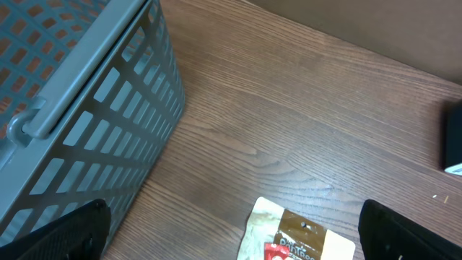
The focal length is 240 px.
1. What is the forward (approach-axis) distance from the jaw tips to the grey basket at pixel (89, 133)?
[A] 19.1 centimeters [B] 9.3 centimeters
[B]
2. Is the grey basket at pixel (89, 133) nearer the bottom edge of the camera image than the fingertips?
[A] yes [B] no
[B]
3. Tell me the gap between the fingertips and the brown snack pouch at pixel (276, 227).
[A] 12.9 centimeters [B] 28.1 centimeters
[B]
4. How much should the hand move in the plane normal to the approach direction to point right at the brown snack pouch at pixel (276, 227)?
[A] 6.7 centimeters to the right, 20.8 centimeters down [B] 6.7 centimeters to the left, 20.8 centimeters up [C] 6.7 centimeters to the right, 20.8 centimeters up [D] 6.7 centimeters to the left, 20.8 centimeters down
[A]
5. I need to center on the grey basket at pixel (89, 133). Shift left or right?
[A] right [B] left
[B]
